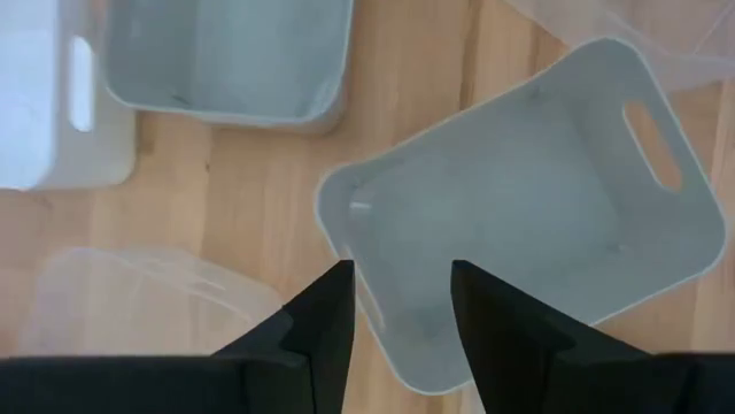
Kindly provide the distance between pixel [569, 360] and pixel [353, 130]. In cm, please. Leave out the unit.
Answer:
25.0
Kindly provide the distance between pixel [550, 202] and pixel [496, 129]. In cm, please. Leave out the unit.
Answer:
7.0
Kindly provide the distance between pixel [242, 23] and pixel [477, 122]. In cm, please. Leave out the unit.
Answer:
19.1
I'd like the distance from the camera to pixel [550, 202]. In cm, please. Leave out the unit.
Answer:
28.2
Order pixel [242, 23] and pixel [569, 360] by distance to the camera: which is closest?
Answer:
pixel [569, 360]
